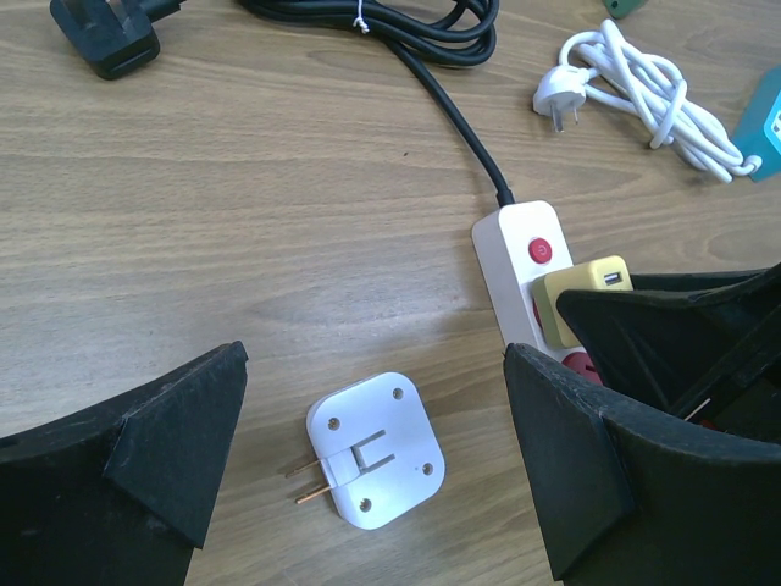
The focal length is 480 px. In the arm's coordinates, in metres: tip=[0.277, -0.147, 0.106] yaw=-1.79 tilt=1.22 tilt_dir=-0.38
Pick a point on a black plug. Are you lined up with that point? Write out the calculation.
Black plug: at (110, 31)
Spot straight below the gripper: (303, 386)
Error right in the picture: about -0.104 m
Error up in the picture: about 0.152 m
Picture right, in the arm's axes = (cos(yaw), sin(yaw)) = (cos(-1.79), sin(-1.79)) = (-0.217, -0.976)
Picture up, in the arm's axes = (-sin(yaw), cos(yaw)) = (0.976, -0.217)
Move = error right * picture right + error up * picture up = -0.104 * (-0.217, -0.976) + 0.152 * (0.976, -0.217) = (0.171, 0.069) m
Target = tip + move = (0.277, -0.147) + (0.171, 0.069) = (0.448, -0.078) m
Length of the move = sqrt(0.171^2 + 0.069^2) = 0.184 m
Lined up (within 0.02 m)? 0.184 >= 0.02, so no
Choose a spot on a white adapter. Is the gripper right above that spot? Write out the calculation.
White adapter: at (381, 458)
Spot straight below the gripper: (303, 386)
Error right in the picture: about 0.036 m
Error up in the picture: about -0.033 m
Picture right, in the arm's axes = (cos(yaw), sin(yaw)) = (cos(-1.79), sin(-1.79)) = (-0.217, -0.976)
Picture up, in the arm's axes = (-sin(yaw), cos(yaw)) = (0.976, -0.217)
Move = error right * picture right + error up * picture up = 0.036 * (-0.217, -0.976) + (-0.033) * (0.976, -0.217) = (-0.040, -0.028) m
Target = tip + move = (0.277, -0.147) + (-0.040, -0.028) = (0.237, -0.175) m
Length of the move = sqrt((-0.040)^2 + (-0.028)^2) = 0.049 m
Lined up (within 0.02 m)? 0.049 >= 0.02, so no
